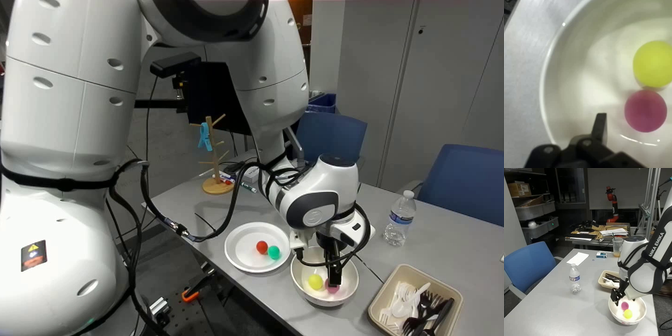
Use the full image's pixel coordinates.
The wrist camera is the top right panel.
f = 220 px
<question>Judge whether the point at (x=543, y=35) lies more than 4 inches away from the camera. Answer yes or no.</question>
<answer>Yes.</answer>
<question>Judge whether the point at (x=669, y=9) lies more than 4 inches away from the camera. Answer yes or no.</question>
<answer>Yes.</answer>
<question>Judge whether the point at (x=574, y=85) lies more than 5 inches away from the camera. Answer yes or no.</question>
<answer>Yes.</answer>
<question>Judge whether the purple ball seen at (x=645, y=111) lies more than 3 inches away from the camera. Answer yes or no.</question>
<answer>Yes.</answer>
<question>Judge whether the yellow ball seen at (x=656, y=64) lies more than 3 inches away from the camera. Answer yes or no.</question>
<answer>Yes.</answer>
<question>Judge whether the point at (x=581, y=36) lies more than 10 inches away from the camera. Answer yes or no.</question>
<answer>No.</answer>
